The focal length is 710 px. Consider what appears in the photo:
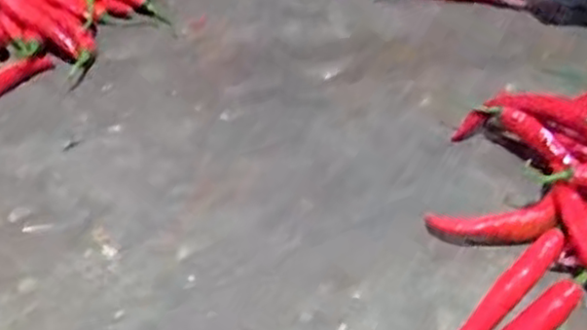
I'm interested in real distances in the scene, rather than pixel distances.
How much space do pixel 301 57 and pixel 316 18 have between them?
0.068m

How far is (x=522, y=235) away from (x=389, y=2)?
0.329m

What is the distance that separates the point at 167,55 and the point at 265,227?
0.234 m

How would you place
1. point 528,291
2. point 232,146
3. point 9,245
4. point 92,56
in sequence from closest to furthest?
point 528,291 → point 9,245 → point 232,146 → point 92,56

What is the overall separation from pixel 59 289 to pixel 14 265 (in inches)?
1.61

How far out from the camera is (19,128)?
0.589 m

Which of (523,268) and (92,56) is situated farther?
(92,56)

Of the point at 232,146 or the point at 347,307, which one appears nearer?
the point at 347,307

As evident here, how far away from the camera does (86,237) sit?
503 mm

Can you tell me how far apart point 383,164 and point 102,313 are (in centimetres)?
23.5

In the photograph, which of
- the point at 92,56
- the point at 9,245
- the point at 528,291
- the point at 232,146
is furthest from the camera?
the point at 92,56

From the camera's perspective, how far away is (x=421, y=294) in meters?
0.457

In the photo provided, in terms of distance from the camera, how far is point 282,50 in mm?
690

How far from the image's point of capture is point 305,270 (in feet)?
1.574

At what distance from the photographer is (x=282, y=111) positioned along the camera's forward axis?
60.5 centimetres

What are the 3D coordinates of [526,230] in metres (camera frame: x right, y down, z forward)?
(0.157, 0.044, 0.472)

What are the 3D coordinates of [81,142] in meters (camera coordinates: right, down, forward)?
(-0.173, -0.018, 0.583)

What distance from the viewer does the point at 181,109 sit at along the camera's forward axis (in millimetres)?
607

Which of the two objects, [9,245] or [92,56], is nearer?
[9,245]

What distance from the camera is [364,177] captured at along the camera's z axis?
21.26 inches

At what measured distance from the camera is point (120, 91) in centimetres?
63.6

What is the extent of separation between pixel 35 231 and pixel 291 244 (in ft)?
0.608

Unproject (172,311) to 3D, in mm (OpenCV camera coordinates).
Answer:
(-79, 97, 460)
